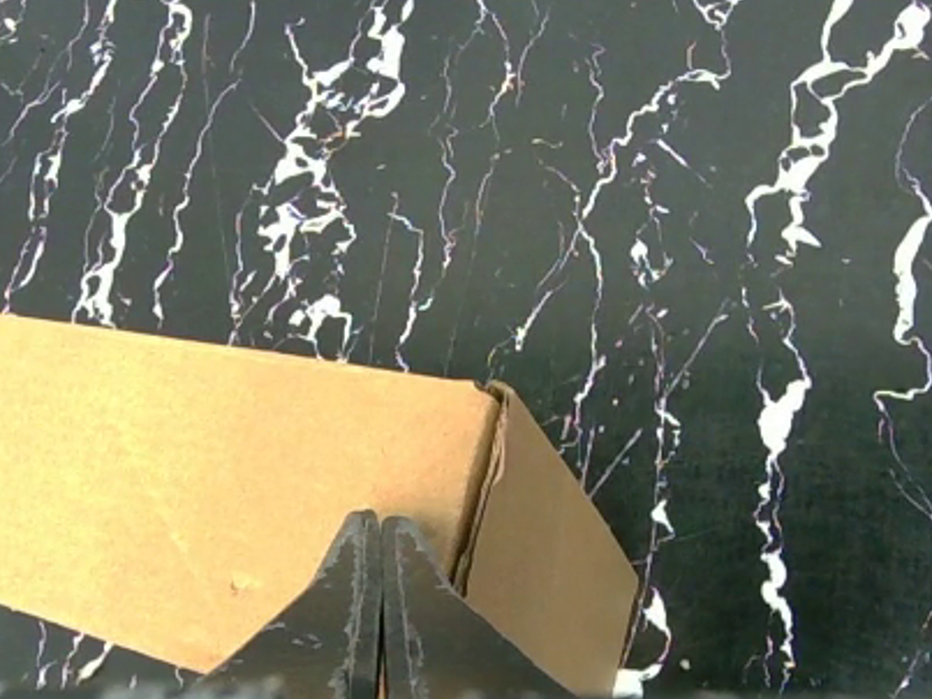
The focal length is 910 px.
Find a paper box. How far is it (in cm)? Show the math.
Pixel: (142, 491)
Edges: (114, 642), (157, 337)
Size in the image = sqrt((157 - 114)^2 + (642 - 337)^2) = 308 px
Real size ≈ 6.2 cm
Depth = focal length * real size / size in the image = 910 * 6.2 / 308 = 18.3 cm
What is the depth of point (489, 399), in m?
0.156
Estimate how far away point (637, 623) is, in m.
0.307
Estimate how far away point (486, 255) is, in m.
0.376
